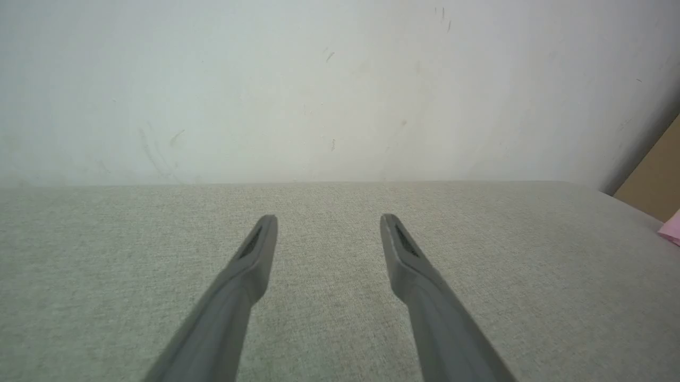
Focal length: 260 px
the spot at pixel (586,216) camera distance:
0.353 meters
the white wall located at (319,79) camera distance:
0.374 meters
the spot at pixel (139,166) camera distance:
0.350 meters
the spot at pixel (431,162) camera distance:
0.543 meters
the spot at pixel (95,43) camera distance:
0.269 meters
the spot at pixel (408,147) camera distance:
0.501 meters
